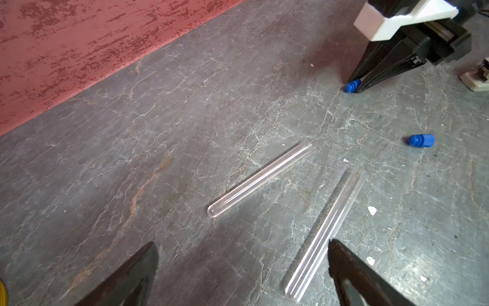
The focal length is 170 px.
nearest to the jaws — the test tube at (303, 149) or the blue stopper at (423, 140)?
the test tube
